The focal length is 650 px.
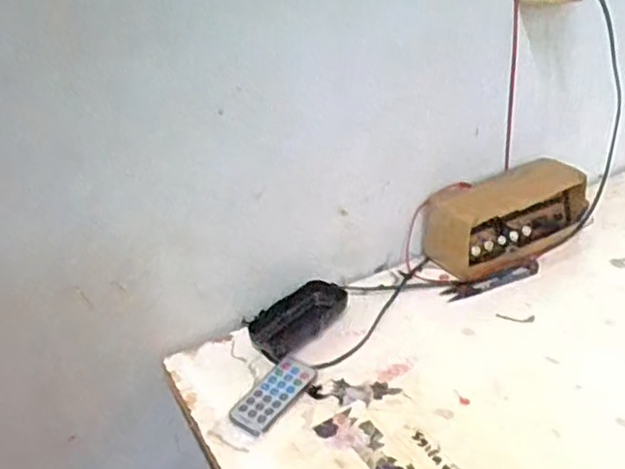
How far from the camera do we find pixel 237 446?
53.9 cm

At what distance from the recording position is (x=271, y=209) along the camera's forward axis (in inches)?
24.97

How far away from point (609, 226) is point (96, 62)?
0.59 meters

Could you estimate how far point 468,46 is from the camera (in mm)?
675

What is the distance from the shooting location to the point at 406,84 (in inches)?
26.06

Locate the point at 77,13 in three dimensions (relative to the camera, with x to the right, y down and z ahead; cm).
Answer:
(-15.7, -14.8, 43.8)

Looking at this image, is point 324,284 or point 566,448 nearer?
point 566,448

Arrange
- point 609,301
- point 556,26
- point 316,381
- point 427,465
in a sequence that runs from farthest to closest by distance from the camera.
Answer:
point 556,26
point 609,301
point 316,381
point 427,465

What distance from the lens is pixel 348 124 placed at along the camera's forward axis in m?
0.65

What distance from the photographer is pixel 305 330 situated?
25.46 inches

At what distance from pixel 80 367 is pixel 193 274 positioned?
0.442ft

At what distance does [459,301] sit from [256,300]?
208 mm

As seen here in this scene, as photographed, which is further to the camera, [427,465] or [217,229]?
[217,229]

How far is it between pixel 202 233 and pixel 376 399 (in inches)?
8.55

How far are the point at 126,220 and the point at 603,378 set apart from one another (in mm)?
433

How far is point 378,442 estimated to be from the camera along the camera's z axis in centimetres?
53.1

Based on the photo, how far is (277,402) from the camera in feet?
1.86

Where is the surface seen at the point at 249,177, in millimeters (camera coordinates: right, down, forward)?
(-58, -53, 608)

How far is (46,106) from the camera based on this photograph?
46.8 centimetres

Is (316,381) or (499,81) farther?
(499,81)

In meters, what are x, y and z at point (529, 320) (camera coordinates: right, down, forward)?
(0.212, 0.083, 0.638)

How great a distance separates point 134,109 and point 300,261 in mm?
243

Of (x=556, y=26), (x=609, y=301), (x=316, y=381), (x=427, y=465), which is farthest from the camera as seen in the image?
(x=556, y=26)
